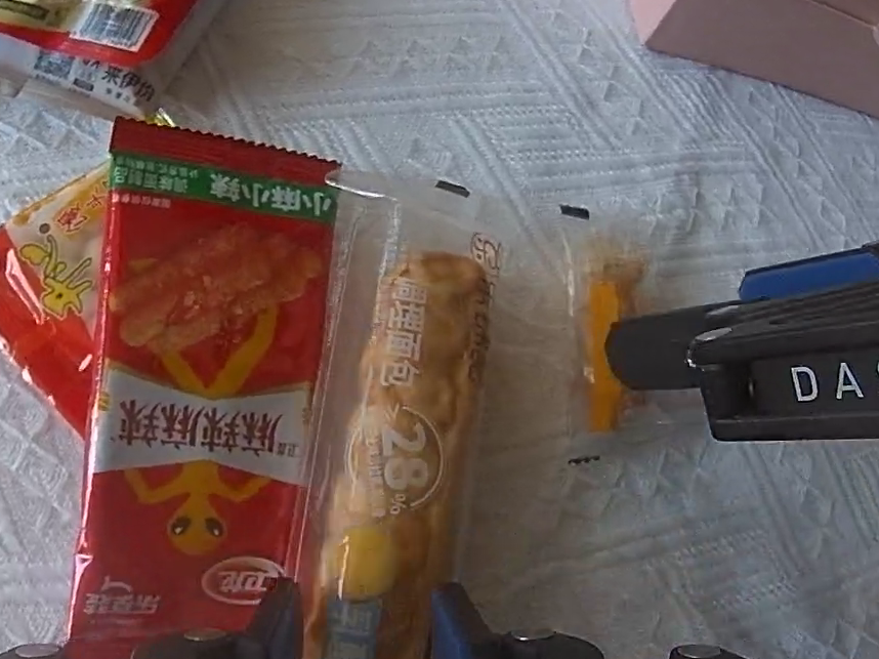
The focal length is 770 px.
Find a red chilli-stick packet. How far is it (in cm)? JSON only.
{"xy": [207, 396], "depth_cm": 18.1}
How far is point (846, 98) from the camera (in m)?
0.262
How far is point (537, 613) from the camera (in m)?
0.204
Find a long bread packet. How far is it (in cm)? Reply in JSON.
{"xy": [411, 396], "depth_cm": 18.1}
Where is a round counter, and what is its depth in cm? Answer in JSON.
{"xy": [563, 80], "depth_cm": 24.5}
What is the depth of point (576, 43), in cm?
25.0
